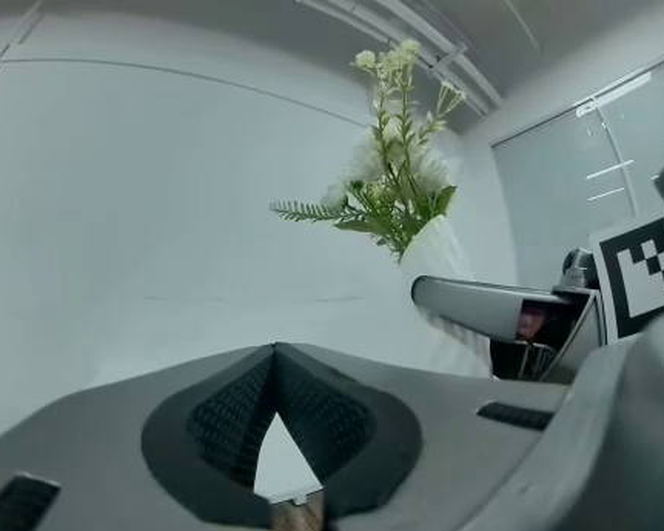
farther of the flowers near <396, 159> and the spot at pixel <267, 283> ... the spot at pixel <267, 283>
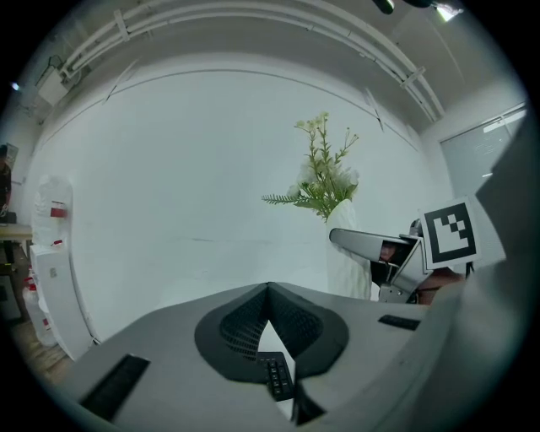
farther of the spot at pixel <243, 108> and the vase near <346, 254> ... the spot at pixel <243, 108>
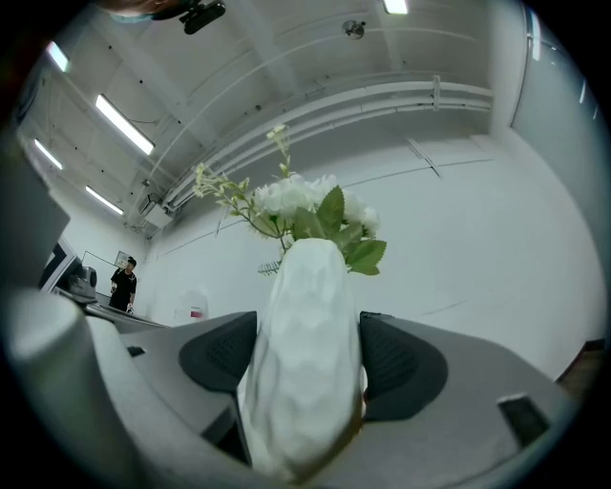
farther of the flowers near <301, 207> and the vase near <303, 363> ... the flowers
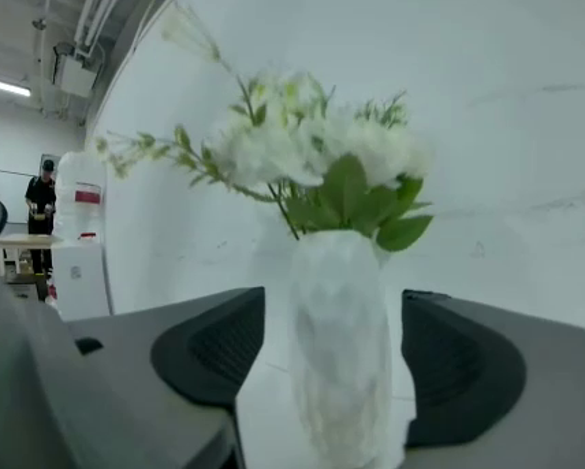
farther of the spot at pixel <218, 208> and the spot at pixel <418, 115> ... the spot at pixel <218, 208>
